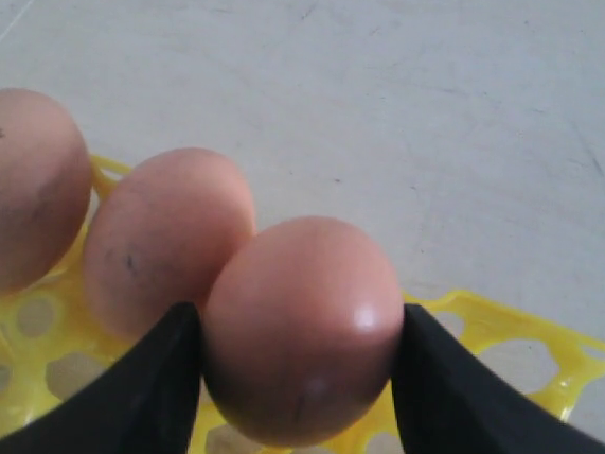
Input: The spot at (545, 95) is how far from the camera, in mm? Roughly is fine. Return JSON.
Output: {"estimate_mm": 223}
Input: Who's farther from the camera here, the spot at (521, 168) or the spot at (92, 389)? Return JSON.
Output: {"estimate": "spot at (521, 168)"}
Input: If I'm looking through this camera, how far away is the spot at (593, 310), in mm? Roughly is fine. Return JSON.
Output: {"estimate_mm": 196}
